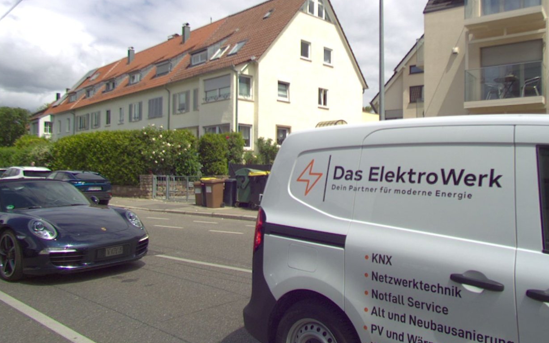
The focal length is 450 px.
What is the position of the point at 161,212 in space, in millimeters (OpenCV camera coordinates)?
(-4140, 1482, 16808)

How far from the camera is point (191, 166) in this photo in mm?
22292

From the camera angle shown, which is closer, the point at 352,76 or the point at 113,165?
the point at 113,165

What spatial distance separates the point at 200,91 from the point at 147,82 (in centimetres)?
1100

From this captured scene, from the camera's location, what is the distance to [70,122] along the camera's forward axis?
49.3 metres

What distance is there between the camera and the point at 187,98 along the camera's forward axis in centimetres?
3246

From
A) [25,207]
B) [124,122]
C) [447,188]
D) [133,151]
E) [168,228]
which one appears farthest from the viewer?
[124,122]

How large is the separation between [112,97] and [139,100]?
4942 mm

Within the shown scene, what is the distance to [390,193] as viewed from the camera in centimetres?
252

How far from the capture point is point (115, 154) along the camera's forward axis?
22785mm

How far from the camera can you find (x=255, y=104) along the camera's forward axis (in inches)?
1064

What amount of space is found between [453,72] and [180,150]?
13311 mm

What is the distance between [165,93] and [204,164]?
512 inches

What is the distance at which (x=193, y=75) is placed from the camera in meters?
31.7

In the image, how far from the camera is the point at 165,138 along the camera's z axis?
72.5 ft

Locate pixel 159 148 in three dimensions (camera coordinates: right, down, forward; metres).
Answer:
(-5.47, -1.08, 21.65)

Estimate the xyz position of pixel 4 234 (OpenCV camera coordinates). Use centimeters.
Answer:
(-352, 79, 607)

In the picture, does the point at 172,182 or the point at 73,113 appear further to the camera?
the point at 73,113

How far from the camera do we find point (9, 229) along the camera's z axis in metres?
6.32

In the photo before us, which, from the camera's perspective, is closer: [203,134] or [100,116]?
[203,134]

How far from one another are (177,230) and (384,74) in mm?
7257

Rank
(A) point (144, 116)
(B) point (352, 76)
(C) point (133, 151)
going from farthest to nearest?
(A) point (144, 116) → (B) point (352, 76) → (C) point (133, 151)

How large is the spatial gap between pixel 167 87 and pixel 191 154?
13684 millimetres
